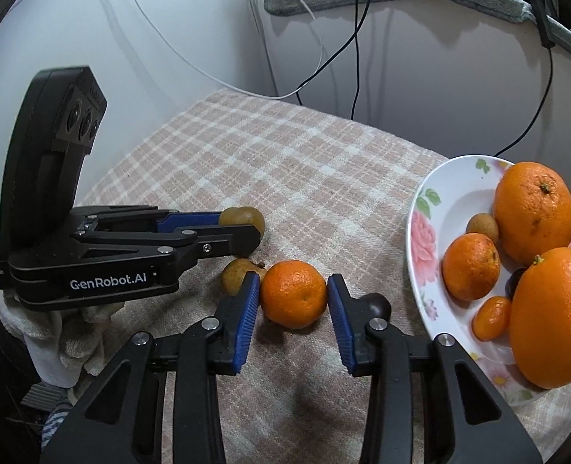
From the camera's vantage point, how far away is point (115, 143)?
285mm

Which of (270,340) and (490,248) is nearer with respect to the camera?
(490,248)

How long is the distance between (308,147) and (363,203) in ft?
0.28

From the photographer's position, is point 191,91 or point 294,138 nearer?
point 294,138

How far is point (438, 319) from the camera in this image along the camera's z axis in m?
0.09

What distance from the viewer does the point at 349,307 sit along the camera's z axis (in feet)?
0.29

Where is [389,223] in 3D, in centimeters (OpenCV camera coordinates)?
(7.4, -0.5, 15.5)

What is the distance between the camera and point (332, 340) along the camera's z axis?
0.12m

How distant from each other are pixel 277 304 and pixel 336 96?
407mm

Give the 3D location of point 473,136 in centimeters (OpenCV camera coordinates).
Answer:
(27.7, -13.6, 24.1)

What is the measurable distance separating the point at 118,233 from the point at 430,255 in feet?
0.54

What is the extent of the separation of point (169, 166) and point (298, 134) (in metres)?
0.16

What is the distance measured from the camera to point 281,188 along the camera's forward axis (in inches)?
7.62

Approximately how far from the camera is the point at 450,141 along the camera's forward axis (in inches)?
10.99

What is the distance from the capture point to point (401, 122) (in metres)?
0.32

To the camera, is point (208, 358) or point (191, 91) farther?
point (191, 91)

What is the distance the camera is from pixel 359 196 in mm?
173

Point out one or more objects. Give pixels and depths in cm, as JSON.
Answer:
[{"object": "mandarin", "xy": [293, 293], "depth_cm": 10.8}, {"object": "floral plate", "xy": [442, 207], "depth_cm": 12.8}]
